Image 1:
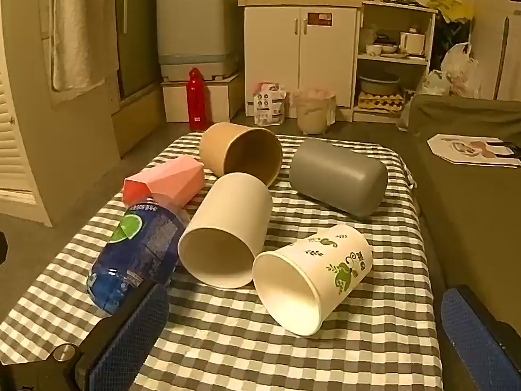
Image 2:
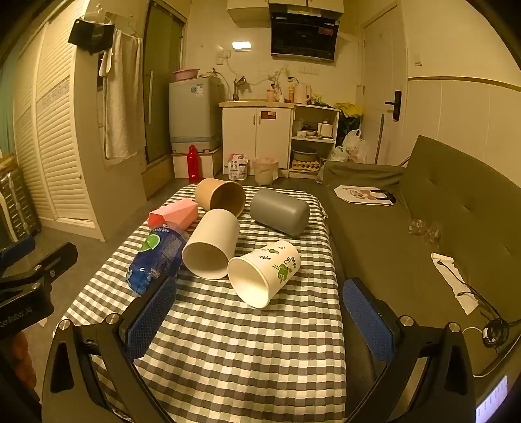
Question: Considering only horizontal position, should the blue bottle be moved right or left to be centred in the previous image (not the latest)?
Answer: Right

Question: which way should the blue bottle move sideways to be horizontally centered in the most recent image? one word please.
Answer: Right

